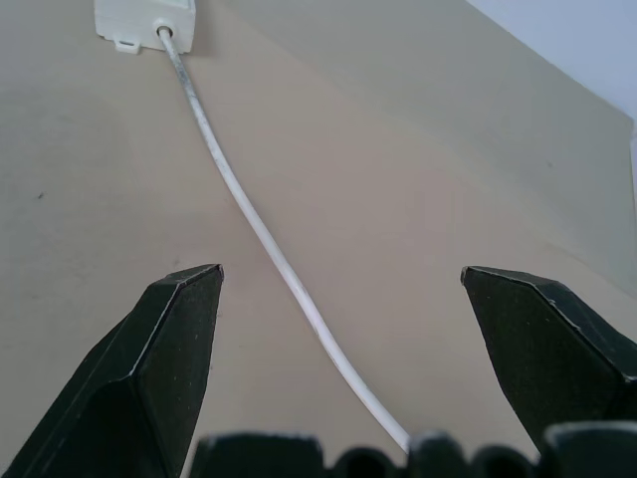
What's the camera's distance to the spot at pixel (423, 137)? Tell me briefly.
Maybe 0.342 metres.
dist the spot at pixel (580, 358) to the spot at pixel (423, 137)? Tell me briefly.
Somewhere around 0.303 metres.
Which has the lower depth value, the spot at pixel (42, 276) or the spot at pixel (173, 121)? Tell me briefly.
Going with the spot at pixel (42, 276).
Of the spot at pixel (85, 211) and the spot at pixel (203, 368), which sits deeper in the scene? Tell me briefly.
The spot at pixel (85, 211), I'd say.
How far away does the spot at pixel (101, 200) sit from the point where this was shot? Answer in a sentence.
The camera is 0.188 metres from the spot at pixel (101, 200).
distance camera the spot at pixel (580, 358)
Answer in a sentence.
It's about 0.063 metres away.
